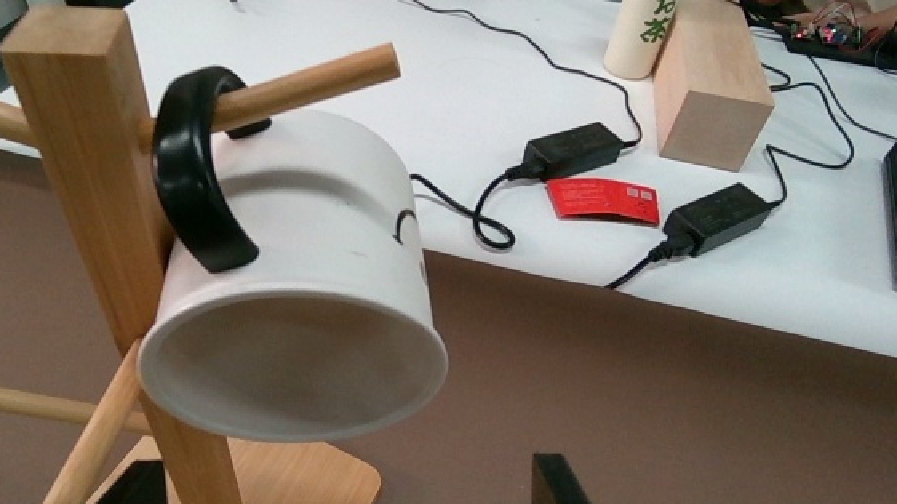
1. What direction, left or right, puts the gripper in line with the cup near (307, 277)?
Confirmed: left.
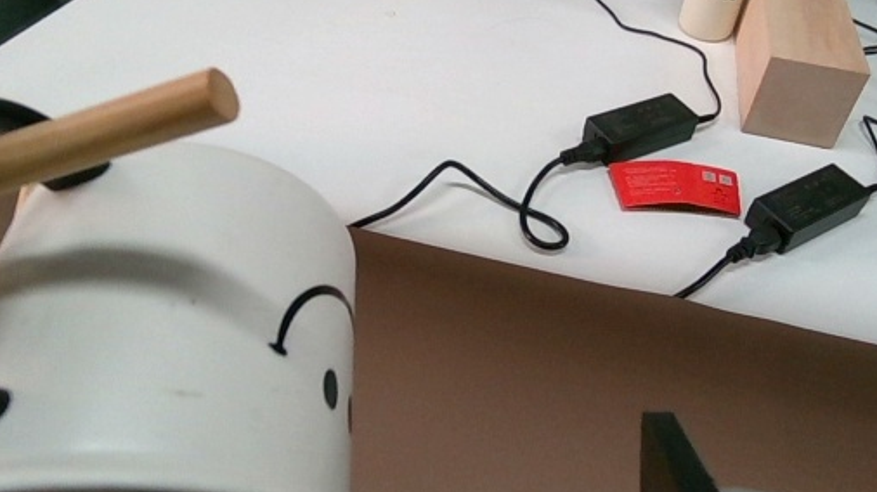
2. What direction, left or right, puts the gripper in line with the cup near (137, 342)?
Confirmed: left.
